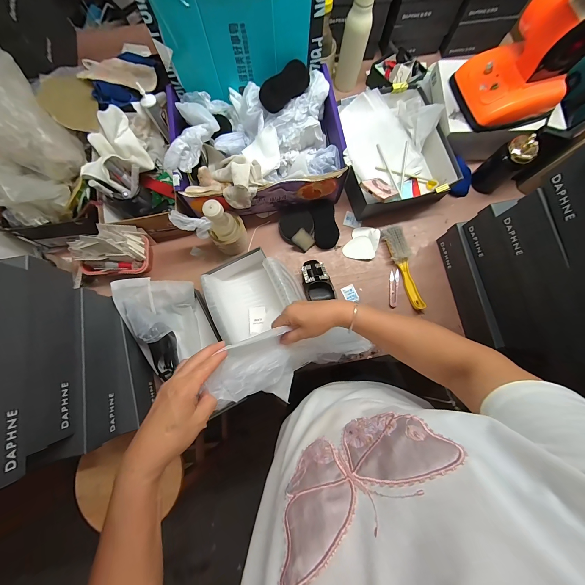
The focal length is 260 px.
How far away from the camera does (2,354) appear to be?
1.167 feet

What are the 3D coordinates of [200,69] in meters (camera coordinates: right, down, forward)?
(-0.215, -0.518, 0.607)

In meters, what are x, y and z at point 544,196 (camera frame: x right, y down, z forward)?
(0.403, -0.154, 0.418)

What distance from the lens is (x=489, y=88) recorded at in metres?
0.599

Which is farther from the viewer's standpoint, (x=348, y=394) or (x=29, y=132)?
(x=29, y=132)

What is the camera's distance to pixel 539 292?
0.445 metres

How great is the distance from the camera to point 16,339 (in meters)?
0.377

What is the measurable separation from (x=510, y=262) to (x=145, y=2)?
2.756ft

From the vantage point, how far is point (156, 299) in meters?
0.641

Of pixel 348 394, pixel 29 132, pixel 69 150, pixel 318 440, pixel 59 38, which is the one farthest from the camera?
pixel 59 38

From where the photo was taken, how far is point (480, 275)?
0.589m

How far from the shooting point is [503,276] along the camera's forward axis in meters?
0.517

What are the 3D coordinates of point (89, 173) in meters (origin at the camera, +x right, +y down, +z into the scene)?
(-0.467, -0.274, 0.599)

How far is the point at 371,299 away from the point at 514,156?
1.545ft

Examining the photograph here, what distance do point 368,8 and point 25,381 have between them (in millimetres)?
1012

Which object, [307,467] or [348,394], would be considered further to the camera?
[348,394]

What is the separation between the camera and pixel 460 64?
2.082ft

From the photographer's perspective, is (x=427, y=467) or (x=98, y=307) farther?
(x=98, y=307)

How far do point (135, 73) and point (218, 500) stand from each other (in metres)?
1.560

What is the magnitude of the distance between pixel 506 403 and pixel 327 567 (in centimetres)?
22.1

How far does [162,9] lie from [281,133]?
30.2 centimetres

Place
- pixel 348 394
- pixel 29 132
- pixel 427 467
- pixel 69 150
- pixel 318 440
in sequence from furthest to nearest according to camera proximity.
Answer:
pixel 69 150 → pixel 29 132 → pixel 348 394 → pixel 318 440 → pixel 427 467

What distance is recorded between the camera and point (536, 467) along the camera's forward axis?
197mm
